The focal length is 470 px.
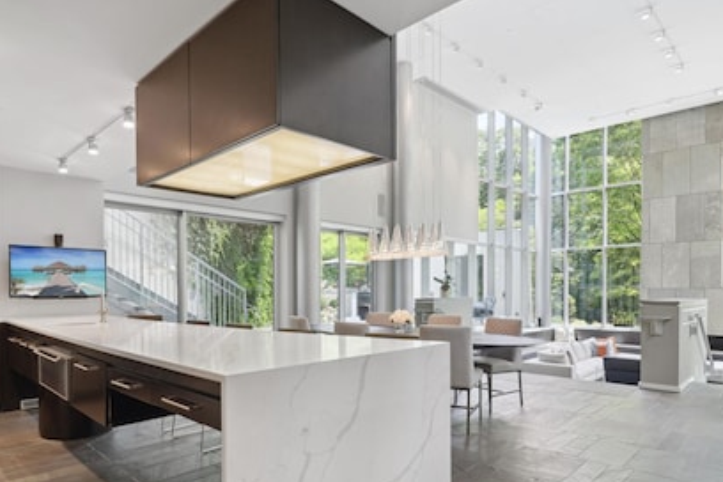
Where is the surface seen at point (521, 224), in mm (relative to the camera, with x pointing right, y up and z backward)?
(4007, 348, -12211)

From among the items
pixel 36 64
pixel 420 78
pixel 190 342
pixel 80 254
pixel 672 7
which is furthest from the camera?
pixel 420 78

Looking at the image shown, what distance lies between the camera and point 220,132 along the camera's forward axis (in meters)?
2.45

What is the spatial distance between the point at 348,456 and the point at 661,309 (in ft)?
17.6

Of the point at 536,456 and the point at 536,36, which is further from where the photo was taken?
the point at 536,36

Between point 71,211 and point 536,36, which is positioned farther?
point 536,36

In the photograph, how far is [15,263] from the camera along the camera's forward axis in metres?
4.81

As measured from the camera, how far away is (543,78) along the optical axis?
344 inches

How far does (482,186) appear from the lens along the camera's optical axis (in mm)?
11362

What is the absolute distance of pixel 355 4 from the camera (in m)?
2.49

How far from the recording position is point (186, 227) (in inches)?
249

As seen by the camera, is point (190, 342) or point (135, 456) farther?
point (135, 456)

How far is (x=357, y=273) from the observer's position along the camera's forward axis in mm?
8746

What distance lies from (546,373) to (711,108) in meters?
7.73

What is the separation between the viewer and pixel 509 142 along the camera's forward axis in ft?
39.6

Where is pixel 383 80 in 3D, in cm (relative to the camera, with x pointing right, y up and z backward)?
(11, 87, -273)

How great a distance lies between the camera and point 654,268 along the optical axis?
11.0m

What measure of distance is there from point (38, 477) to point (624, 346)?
10.7 m

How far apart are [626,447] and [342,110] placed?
10.4 ft

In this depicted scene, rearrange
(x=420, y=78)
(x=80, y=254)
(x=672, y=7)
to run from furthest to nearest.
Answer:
1. (x=420, y=78)
2. (x=672, y=7)
3. (x=80, y=254)

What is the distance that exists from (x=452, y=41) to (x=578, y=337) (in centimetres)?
778

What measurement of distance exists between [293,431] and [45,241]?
4.86m

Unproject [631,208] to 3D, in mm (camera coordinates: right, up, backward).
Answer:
(6412, 701, -11739)
